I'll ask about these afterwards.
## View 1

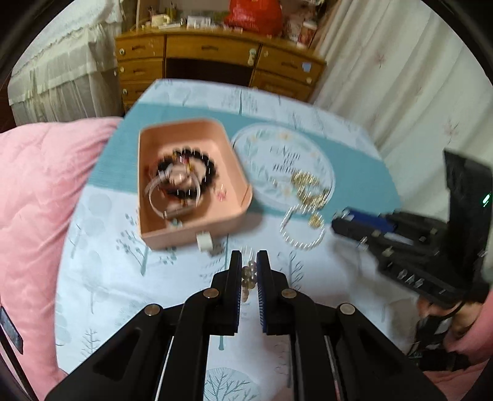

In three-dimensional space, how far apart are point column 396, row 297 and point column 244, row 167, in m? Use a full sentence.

Point column 396, row 297 and point column 244, row 167 are 0.374 meters apart.

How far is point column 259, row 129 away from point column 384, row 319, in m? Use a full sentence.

The distance from point column 259, row 129 to point column 384, row 319 is 0.431 meters.

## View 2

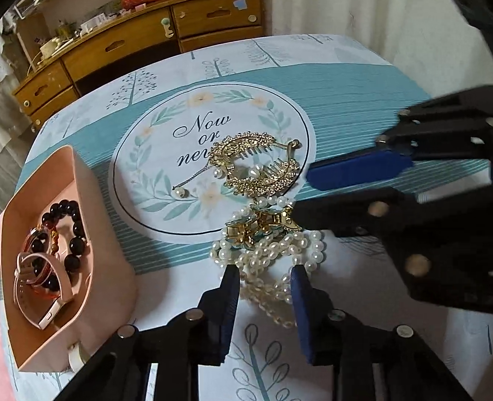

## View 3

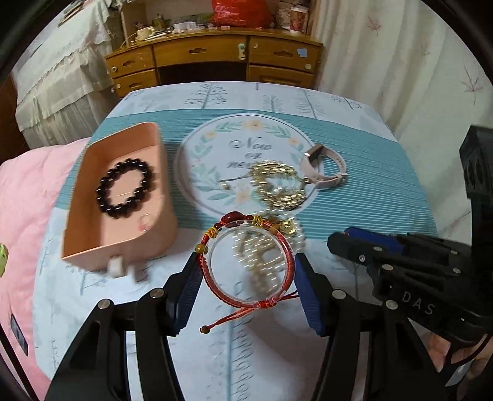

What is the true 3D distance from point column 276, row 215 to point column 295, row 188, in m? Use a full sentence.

The distance of point column 276, row 215 from point column 295, row 188 is about 0.046 meters.

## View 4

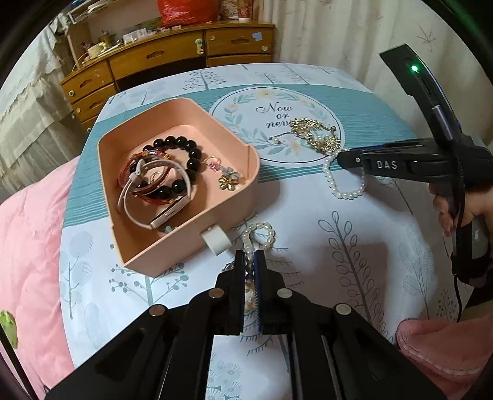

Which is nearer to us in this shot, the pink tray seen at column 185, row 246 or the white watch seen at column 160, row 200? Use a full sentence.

Of the pink tray seen at column 185, row 246 and the white watch seen at column 160, row 200, nearest the camera position is the pink tray.

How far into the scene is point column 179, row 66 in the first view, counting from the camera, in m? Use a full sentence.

The camera depth at point column 179, row 66 in the first view is 0.777 meters.

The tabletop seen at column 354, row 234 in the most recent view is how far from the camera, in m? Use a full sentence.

Measured from the camera, the tabletop seen at column 354, row 234 in the most recent view is 0.168 meters away.

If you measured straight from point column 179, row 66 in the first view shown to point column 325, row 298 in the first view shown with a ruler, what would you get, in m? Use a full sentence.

A string stretched from point column 179, row 66 in the first view shown to point column 325, row 298 in the first view shown would measure 1.164 meters.

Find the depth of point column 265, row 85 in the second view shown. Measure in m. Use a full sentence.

The distance from the camera to point column 265, row 85 in the second view shown is 0.248 meters.

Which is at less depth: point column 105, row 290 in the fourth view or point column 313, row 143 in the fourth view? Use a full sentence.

Of point column 105, row 290 in the fourth view and point column 313, row 143 in the fourth view, the shallower in depth is point column 105, row 290 in the fourth view.

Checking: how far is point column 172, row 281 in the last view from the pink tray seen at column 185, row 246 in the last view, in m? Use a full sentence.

Going straight from point column 172, row 281 in the last view to the pink tray seen at column 185, row 246 in the last view covers 0.038 meters.

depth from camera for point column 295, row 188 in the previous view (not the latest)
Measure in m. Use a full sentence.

Seen from the camera, point column 295, row 188 in the previous view (not the latest) lies at a depth of 0.224 meters.

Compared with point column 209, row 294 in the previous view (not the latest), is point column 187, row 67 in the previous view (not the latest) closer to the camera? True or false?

false

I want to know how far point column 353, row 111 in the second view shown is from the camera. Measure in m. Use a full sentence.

Looking through the camera, point column 353, row 111 in the second view shown is about 0.215 meters away.

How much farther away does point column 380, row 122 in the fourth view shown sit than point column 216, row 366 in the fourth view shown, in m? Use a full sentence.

Relative to the camera, point column 380, row 122 in the fourth view shown is deeper than point column 216, row 366 in the fourth view shown by 0.162 meters.

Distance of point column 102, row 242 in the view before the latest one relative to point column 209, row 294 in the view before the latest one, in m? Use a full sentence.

From point column 209, row 294 in the view before the latest one to point column 102, row 242 in the view before the latest one it is 0.145 meters.

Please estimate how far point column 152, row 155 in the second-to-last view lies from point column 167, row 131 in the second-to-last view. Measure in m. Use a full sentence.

The vector from point column 152, row 155 in the second-to-last view to point column 167, row 131 in the second-to-last view has a length of 0.057 meters.

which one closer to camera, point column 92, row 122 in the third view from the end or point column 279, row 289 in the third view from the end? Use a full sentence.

Between point column 92, row 122 in the third view from the end and point column 279, row 289 in the third view from the end, the one closer to the camera is point column 279, row 289 in the third view from the end.

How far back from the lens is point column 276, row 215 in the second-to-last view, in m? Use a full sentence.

Seen from the camera, point column 276, row 215 in the second-to-last view lies at a depth of 0.205 meters.

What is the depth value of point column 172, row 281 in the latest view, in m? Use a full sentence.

The distance from the camera to point column 172, row 281 in the latest view is 0.146 meters.

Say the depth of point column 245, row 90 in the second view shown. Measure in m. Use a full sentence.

The picture puts point column 245, row 90 in the second view shown at a depth of 0.246 meters.

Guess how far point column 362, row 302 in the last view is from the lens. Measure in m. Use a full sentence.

The camera is separated from point column 362, row 302 in the last view by 0.136 meters.

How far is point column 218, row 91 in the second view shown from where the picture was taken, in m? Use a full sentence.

Looking through the camera, point column 218, row 91 in the second view shown is about 0.249 meters away.

